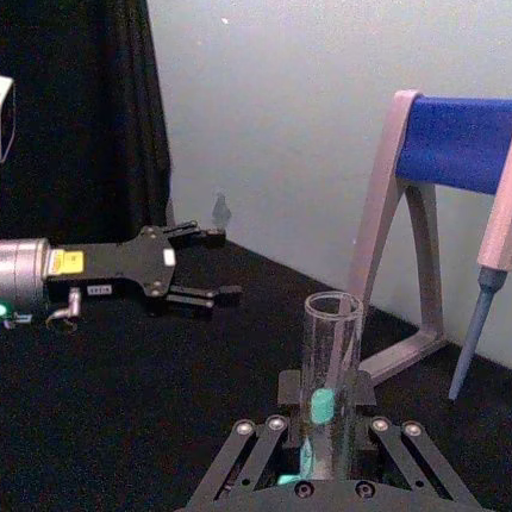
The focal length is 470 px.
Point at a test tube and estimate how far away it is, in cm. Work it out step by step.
Location: (328, 319)
Endpoints: (301, 384), (355, 387)
Size in the image = sqrt((355 - 301)^2 + (387 - 384)^2) = 54 px
Actual size ≈ 1.6 cm
Distance = focal length * actual size / size in the image = 470 * 1.6 / 54 = 13.9 cm
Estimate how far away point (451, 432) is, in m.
0.390
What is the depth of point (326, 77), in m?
0.607
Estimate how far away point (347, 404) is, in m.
0.139
